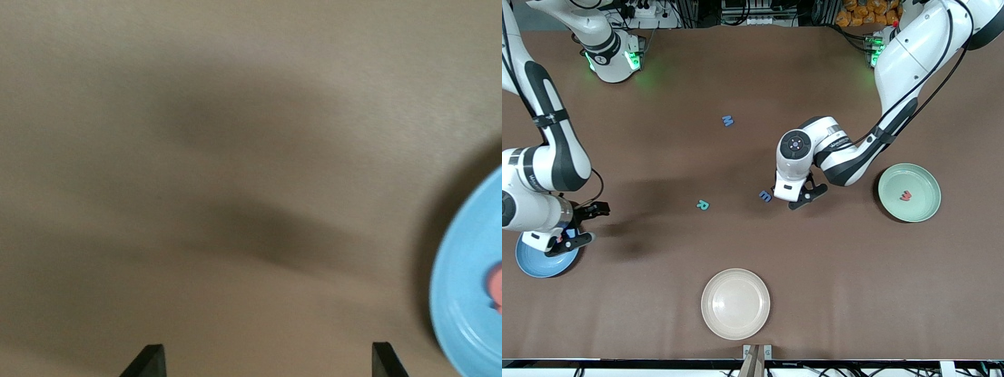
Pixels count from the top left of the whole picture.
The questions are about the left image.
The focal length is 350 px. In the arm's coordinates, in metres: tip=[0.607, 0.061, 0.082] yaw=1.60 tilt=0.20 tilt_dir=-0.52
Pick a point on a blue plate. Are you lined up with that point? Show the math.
Blue plate: pixel (472, 301)
Going straight down, the gripper lands at: (288, 269)
Offset right in the picture ≈ 0.125 m
Offset up in the picture ≈ -0.017 m
Picture right, in the arm's axes = (cos(yaw), sin(yaw)) = (cos(1.60), sin(1.60)) = (-0.029, 1.000)
Picture up, in the arm's axes = (-sin(yaw), cos(yaw)) = (-1.000, -0.029)
Move = offset right · picture right + offset up · picture up = 0.125 · (-0.029, 1.000) + (-0.017) · (-1.000, -0.029) = (0.013, 0.125) m
Goal = tip + move = (0.607, 0.061) + (0.013, 0.125) = (0.620, 0.186) m
Length of the move = √(0.013² + 0.125²) = 0.126 m
Lined up (within 0.02 m)? 0.126 ≥ 0.02, so no
